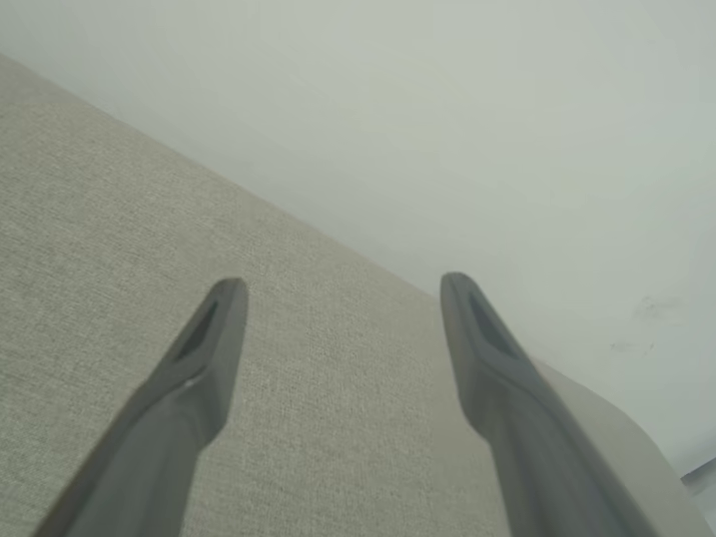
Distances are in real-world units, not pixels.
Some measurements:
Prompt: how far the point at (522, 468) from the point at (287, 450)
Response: 21.6cm.

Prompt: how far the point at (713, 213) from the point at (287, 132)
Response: 65.3cm.

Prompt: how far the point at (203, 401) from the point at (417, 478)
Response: 25.7cm.

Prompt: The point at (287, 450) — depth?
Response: 26.2cm.

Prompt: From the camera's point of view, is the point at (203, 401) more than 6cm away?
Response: Yes.

